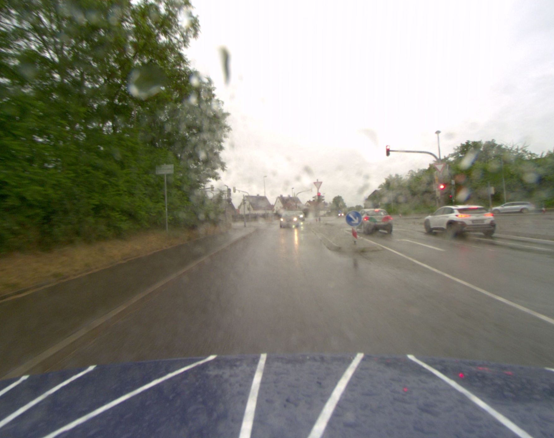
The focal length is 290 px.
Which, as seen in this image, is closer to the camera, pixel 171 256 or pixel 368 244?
pixel 171 256

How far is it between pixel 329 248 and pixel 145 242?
23.9 ft

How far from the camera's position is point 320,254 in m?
10.5

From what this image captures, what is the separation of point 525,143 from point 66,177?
68.6 m

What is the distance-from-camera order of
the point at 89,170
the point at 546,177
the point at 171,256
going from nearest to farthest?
the point at 89,170, the point at 171,256, the point at 546,177

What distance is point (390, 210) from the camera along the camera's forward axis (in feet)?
209

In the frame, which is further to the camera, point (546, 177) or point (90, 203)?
point (546, 177)

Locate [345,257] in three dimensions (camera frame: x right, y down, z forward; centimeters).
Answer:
(232, 130, 1001)

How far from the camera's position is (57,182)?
6.56 m

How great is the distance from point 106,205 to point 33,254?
106 inches

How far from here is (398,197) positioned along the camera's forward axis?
62.1 m

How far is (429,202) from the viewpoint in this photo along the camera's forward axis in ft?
182

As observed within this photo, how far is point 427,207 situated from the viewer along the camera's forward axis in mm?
53204

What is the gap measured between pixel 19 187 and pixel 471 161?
71037 millimetres

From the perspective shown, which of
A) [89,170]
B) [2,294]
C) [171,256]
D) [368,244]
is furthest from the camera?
[368,244]

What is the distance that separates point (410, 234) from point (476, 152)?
5402 centimetres

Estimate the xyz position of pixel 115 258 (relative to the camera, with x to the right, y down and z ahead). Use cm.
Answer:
(-492, 118, 848)

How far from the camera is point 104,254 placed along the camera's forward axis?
27.4ft

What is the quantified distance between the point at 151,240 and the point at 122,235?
70.7 inches

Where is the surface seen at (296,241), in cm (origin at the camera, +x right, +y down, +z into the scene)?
(96, 116, 1505)

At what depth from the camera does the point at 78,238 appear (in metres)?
7.48

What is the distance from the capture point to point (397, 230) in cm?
2071

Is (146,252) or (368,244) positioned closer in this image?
(146,252)
